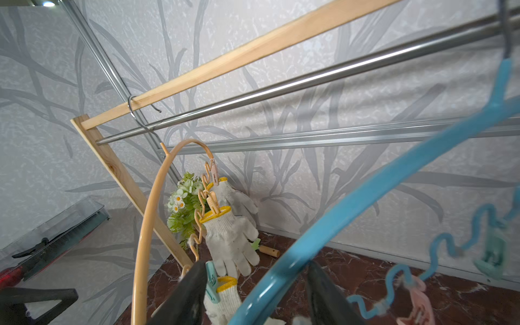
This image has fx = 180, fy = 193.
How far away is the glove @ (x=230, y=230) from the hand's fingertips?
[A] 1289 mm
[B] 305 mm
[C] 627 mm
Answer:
B
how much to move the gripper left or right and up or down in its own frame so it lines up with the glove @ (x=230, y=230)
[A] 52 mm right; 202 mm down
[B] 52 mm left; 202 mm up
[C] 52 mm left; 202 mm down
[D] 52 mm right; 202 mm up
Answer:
C
